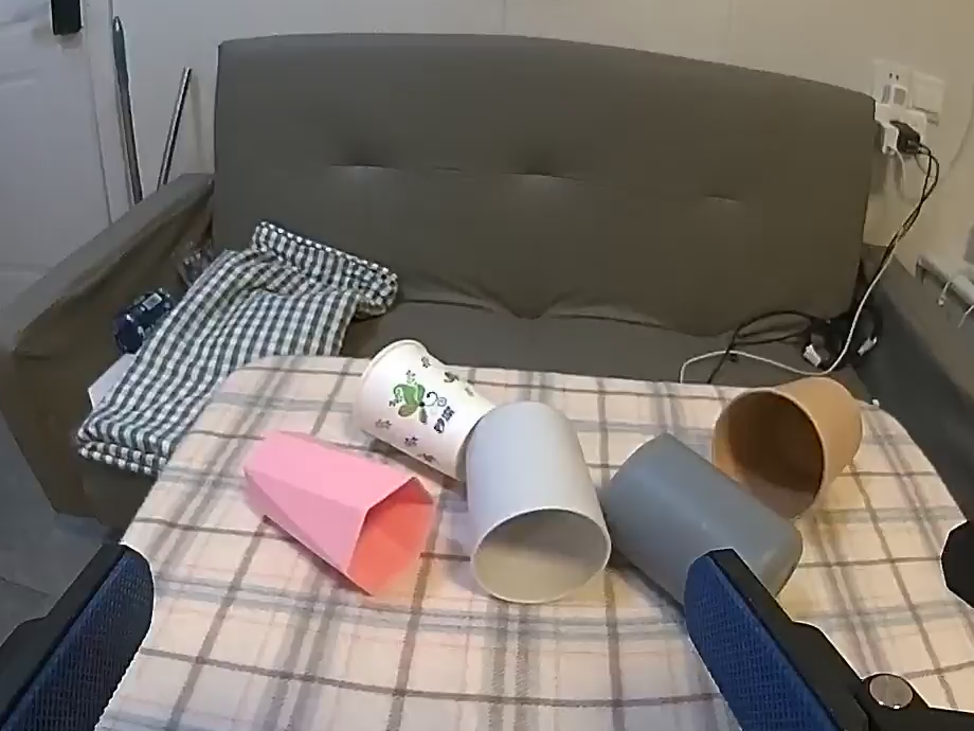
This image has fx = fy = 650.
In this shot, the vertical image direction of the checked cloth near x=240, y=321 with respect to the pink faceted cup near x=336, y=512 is up.
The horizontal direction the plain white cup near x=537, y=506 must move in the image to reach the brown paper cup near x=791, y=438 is right.
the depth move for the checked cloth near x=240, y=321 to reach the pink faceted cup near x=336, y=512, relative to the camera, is closer
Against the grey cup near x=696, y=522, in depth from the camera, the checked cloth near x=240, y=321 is farther.
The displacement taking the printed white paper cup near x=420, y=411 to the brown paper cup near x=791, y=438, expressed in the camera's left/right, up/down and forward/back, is 27 cm to the right, 2 cm down and 2 cm forward.
